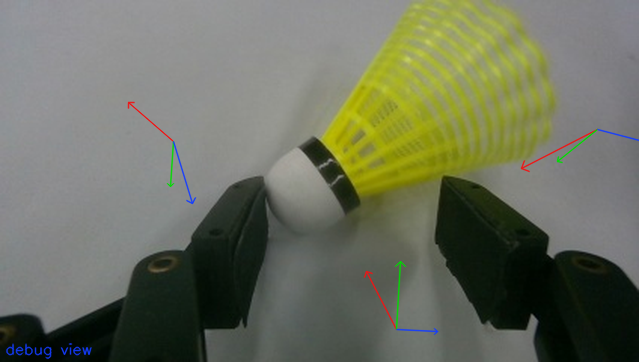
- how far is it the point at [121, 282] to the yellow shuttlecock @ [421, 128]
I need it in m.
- approximately 0.097 m
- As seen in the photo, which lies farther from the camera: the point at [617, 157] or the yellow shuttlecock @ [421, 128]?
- the point at [617, 157]
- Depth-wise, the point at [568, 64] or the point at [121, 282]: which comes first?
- the point at [121, 282]
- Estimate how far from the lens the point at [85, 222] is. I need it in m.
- approximately 0.104 m
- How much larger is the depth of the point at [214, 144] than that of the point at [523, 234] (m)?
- approximately 0.059 m
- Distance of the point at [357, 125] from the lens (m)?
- approximately 0.087 m
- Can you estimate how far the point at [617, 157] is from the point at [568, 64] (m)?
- approximately 0.064 m
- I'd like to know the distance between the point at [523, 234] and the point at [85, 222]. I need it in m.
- approximately 0.123 m
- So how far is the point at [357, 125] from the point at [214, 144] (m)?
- approximately 0.064 m
